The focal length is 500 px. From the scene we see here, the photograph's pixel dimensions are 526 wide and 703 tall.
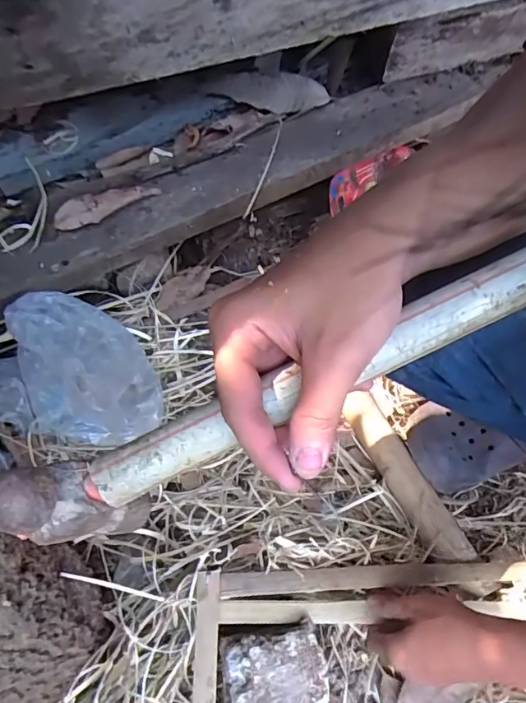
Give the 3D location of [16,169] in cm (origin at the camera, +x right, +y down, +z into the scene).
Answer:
(-34.4, -25.4, 75.7)

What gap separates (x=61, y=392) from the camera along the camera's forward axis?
578mm

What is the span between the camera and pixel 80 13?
0.569 metres

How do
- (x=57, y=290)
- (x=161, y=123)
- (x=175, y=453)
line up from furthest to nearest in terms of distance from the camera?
1. (x=161, y=123)
2. (x=57, y=290)
3. (x=175, y=453)

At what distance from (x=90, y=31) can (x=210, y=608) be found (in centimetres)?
61.4

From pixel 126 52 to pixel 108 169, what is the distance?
0.639 ft

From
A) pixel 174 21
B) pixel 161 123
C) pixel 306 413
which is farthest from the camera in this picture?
pixel 161 123

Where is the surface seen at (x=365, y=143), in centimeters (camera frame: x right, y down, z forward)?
(16.1, -31.9, 78.4)

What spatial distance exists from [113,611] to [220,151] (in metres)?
0.633

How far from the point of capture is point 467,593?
1.582 ft

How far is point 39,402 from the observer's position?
59.2 centimetres

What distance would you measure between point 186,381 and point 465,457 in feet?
1.243

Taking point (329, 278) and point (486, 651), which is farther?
point (486, 651)

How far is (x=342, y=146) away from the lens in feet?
2.561

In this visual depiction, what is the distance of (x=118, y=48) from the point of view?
0.607 metres

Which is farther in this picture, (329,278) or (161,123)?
(161,123)

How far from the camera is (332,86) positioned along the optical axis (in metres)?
0.889

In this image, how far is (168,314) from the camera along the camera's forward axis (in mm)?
753

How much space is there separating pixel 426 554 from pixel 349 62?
76.5 centimetres

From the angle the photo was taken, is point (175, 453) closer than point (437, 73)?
Yes

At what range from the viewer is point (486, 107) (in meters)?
0.295

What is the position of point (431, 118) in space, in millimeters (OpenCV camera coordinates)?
(276, -376, 816)

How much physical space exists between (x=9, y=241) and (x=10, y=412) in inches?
9.82
